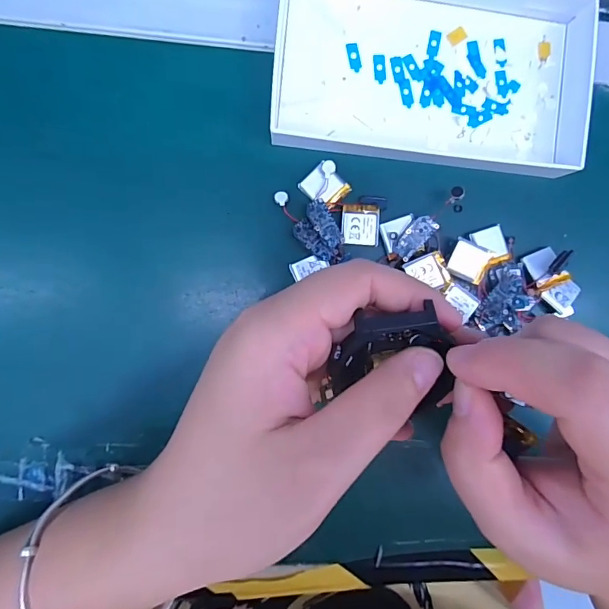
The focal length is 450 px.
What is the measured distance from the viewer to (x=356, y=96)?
249 mm

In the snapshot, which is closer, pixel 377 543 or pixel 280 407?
pixel 280 407

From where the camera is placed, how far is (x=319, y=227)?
248 mm

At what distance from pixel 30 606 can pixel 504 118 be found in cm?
31.3

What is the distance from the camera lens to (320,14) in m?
0.243

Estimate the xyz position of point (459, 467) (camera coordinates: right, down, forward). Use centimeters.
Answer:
(5.1, 5.2, 14.9)

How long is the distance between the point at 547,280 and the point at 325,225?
13.3 cm

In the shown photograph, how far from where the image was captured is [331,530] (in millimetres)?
267

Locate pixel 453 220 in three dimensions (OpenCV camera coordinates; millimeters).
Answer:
(90, -52, 260)

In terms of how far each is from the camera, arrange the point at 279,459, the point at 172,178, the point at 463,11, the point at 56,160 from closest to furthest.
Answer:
the point at 279,459, the point at 463,11, the point at 56,160, the point at 172,178

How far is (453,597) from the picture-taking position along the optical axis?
30.9cm

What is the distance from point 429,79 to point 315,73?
6.8 cm

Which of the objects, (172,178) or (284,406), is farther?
(172,178)

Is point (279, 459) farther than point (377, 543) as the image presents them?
No

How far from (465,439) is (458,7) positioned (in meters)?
0.243

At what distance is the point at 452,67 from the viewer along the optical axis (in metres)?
0.249

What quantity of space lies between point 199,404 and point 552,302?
211mm

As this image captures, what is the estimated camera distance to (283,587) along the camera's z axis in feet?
0.863

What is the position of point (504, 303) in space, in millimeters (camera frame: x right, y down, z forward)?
(116, -2, 252)

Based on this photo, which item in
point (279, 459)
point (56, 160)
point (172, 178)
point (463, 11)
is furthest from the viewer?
point (172, 178)

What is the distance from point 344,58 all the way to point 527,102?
0.113 metres

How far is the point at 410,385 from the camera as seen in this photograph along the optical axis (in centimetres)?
14.6

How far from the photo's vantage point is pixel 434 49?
24.8 centimetres
